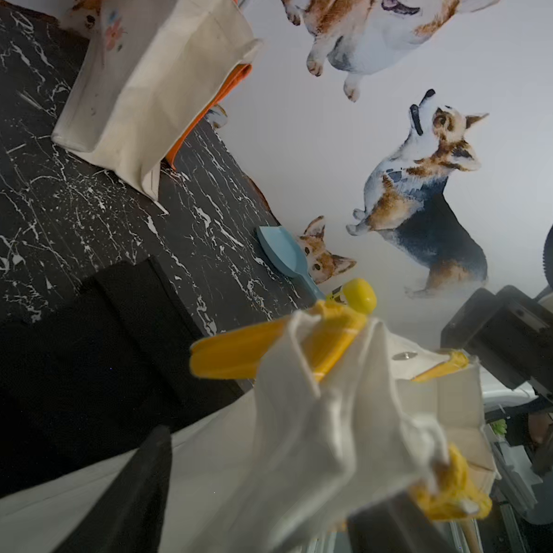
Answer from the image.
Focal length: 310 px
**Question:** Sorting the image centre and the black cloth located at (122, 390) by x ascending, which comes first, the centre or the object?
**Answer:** the object

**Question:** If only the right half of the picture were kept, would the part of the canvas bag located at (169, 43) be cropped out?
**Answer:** yes

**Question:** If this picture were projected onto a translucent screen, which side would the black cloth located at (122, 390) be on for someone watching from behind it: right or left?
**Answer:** right

